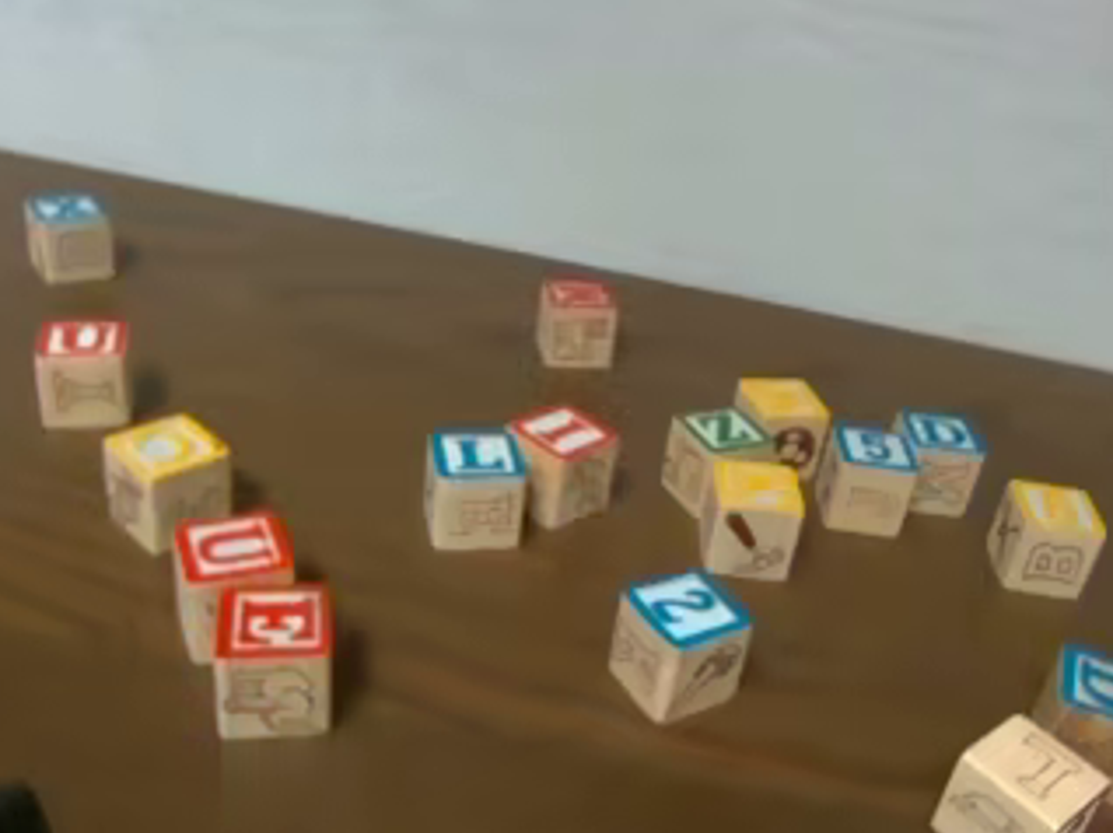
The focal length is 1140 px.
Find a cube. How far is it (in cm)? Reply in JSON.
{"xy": [166, 460], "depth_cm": 36.2}
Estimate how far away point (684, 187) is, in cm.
59.4
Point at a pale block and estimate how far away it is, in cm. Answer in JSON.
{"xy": [1044, 533], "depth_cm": 41.2}
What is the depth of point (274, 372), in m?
0.479
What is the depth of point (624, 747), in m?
0.330
